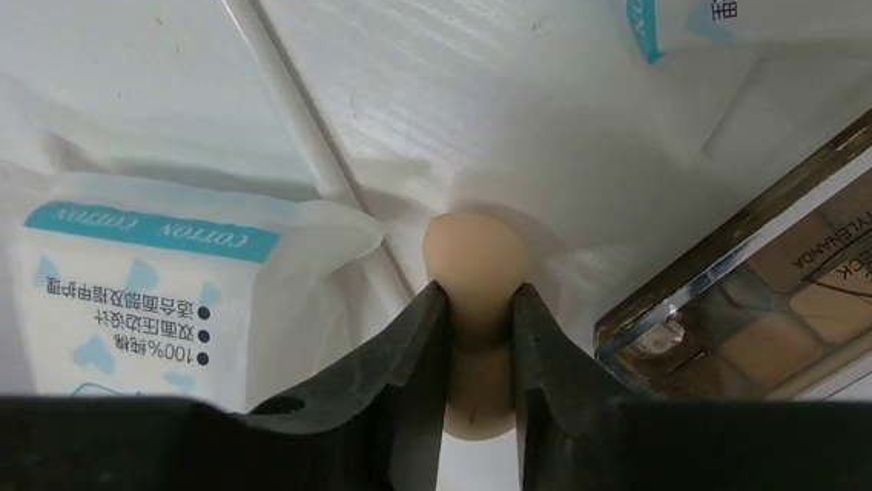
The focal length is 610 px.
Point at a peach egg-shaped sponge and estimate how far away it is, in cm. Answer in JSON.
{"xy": [478, 258], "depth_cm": 14.3}
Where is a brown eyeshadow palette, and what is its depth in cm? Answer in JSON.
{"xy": [814, 272], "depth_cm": 14.4}
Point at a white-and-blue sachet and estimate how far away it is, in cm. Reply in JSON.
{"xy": [137, 286], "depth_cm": 13.3}
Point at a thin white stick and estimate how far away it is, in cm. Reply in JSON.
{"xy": [300, 118], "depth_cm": 14.7}
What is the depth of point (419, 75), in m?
0.14
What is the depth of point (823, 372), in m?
0.16
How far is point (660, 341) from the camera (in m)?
0.16
